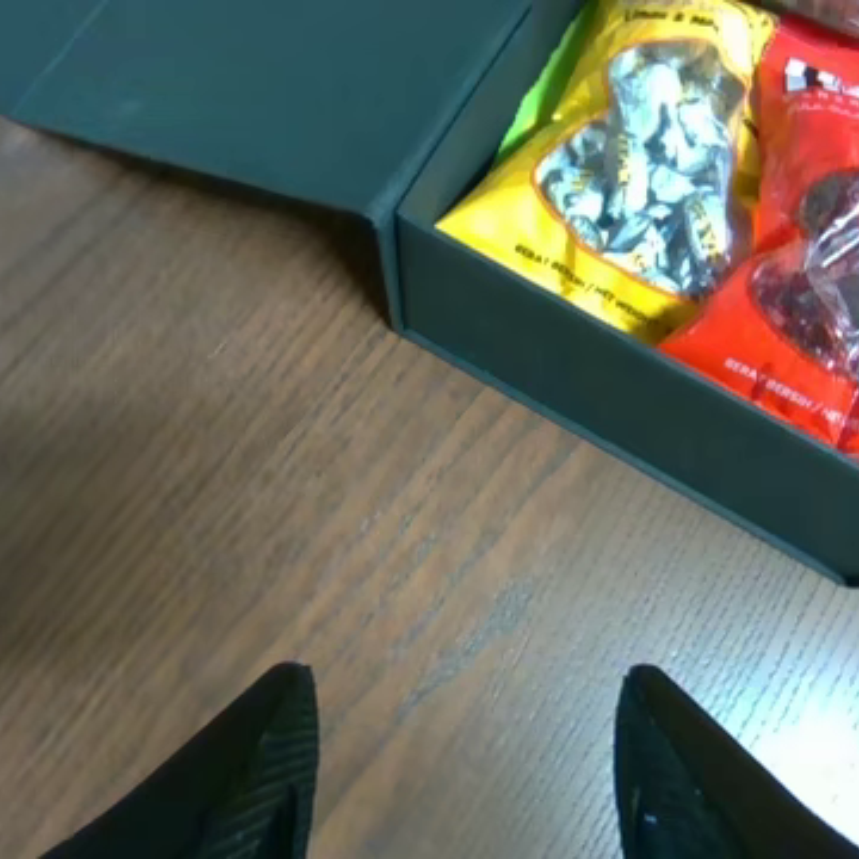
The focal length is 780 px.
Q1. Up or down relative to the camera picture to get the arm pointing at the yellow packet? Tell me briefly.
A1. Go up.

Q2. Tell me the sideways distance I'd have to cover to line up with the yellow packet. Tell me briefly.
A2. Close to 45 millimetres to the right.

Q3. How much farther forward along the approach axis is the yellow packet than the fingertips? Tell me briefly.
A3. 164 millimetres from the fingertips.

